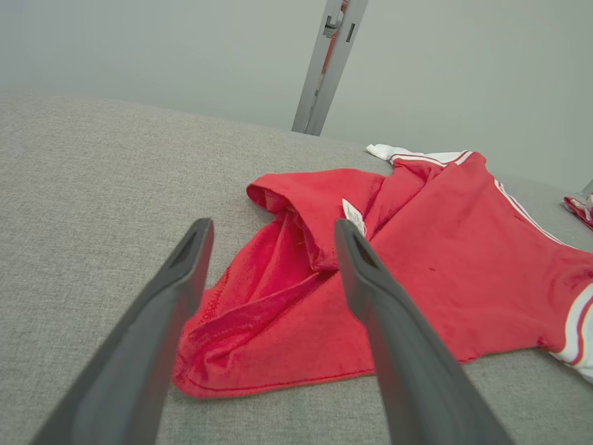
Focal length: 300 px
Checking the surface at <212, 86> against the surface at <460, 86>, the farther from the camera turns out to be the surface at <460, 86>.
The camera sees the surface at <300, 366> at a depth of 16.4 centimetres.
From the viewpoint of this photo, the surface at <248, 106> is 67.7 centimetres away.
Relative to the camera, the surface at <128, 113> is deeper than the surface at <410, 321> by 26.7 centimetres.
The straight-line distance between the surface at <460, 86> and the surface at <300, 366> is 80.0 centimetres.
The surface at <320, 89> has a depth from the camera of 68.5 centimetres.
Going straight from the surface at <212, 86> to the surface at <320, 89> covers 24.5 centimetres.
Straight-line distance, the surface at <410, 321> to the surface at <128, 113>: 38.4 centimetres.
